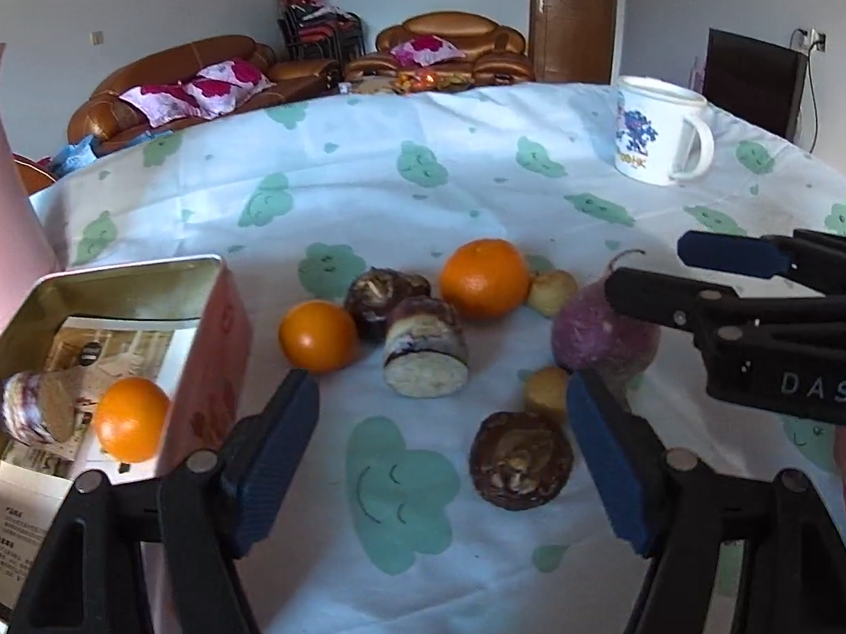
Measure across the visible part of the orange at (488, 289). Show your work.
Actual size ~ 4.2 cm
Endpoints: (466, 244), (502, 316)
Size in the image = sqrt((502 - 466)**2 + (316 - 244)**2) = 80 px
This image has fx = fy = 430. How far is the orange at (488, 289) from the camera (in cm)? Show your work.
Depth = focal length * actual size / size in the image = 430 * 4.2 / 80 = 22.6 cm
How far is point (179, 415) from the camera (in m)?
0.122
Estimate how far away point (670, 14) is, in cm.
251.8
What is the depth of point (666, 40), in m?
2.669
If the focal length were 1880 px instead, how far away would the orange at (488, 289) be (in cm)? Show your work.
Depth = focal length * actual size / size in the image = 1880 * 4.2 / 80 = 98.7 cm
